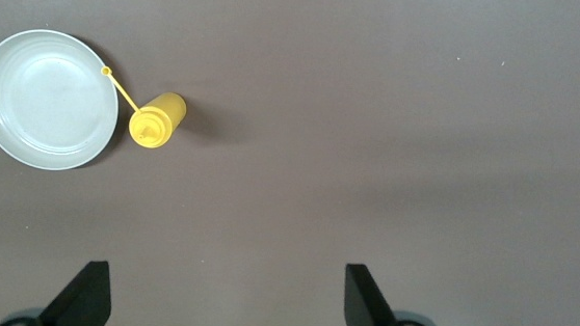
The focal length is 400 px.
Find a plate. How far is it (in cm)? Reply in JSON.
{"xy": [48, 104], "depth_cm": 58.0}
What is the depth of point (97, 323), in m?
0.139
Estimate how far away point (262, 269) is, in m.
0.637
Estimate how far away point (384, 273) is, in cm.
63.8
